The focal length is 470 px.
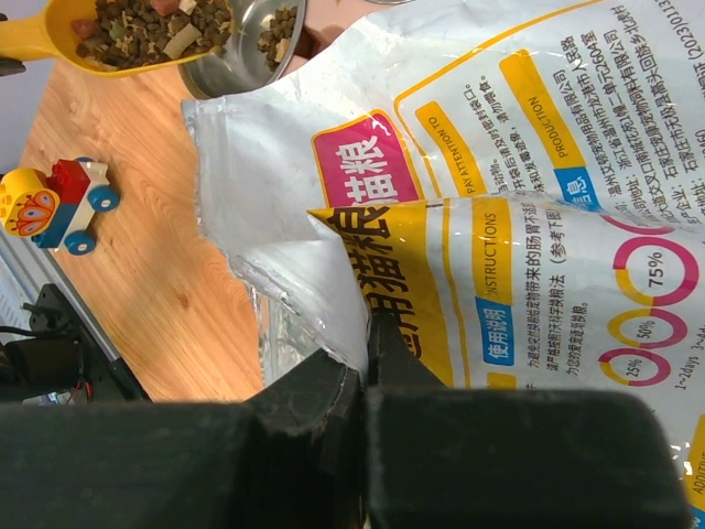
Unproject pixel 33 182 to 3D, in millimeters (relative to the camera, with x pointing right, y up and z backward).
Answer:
(-303, 79, -474)

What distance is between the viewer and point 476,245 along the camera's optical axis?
0.123 m

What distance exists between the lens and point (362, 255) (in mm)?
142

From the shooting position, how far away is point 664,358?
0.126 m

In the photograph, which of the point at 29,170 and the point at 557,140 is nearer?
the point at 557,140

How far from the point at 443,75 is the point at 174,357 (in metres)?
0.420

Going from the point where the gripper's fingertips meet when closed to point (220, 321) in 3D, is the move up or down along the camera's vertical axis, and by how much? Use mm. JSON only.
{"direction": "down", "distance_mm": 35}

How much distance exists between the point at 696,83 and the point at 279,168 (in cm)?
12.5

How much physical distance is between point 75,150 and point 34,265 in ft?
0.532

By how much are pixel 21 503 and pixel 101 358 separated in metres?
0.572

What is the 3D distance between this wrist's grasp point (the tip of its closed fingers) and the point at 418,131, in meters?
0.062

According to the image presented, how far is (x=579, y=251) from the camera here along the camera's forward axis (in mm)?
115

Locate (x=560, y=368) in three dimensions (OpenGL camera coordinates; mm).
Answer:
(62, -31, -136)

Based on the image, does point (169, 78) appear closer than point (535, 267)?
No

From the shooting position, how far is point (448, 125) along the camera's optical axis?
0.484ft

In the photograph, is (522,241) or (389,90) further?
(389,90)

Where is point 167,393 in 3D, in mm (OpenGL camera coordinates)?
(-183, -129, -488)

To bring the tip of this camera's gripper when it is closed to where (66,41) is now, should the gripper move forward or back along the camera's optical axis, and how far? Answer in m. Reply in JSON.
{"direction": "forward", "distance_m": 0.184}

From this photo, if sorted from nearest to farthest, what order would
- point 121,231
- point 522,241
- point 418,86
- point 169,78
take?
point 522,241
point 418,86
point 169,78
point 121,231

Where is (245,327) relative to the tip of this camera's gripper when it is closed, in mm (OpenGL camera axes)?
(-100, -39, -278)

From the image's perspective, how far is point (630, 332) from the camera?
0.122 metres

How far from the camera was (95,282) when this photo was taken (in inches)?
21.73

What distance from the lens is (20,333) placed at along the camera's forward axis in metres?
0.568

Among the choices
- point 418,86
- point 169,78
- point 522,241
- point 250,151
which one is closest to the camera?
point 522,241

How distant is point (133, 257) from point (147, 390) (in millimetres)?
139

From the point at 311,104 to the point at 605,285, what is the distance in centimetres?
11.6

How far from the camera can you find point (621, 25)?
0.393ft
